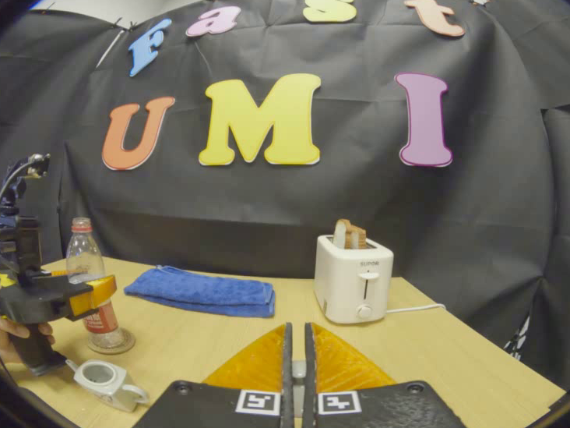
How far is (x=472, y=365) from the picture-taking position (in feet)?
0.723

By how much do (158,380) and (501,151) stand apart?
91.2cm

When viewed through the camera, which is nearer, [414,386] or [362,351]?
[414,386]

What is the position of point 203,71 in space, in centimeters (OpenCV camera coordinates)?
(-28.7, -54.6, 69.5)

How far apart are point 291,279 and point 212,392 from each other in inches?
24.69

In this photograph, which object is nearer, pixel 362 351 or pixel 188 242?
pixel 362 351

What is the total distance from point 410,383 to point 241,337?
381 mm

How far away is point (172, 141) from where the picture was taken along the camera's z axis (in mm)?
696

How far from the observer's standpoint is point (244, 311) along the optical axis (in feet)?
1.522

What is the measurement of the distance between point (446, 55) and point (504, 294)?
2.760 feet

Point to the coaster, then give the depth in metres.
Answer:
(113,345), 0.262 metres

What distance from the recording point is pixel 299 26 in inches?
25.21

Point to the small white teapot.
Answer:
(107, 381)

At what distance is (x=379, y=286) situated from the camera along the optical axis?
1.309 feet

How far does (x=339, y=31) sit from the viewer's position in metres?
0.607

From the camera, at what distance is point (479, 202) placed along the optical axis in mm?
512

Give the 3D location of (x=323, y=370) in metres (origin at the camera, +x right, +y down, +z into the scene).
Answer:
(0.015, 0.074, 0.085)

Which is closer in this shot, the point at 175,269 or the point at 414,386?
the point at 414,386

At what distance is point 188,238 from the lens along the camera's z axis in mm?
687
